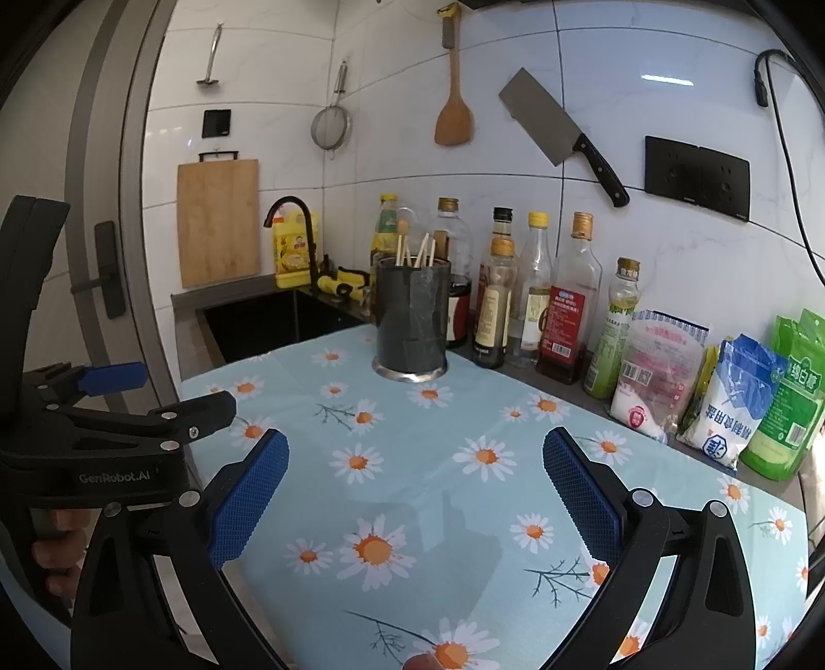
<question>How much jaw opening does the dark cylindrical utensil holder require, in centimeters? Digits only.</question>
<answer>10.0</answer>
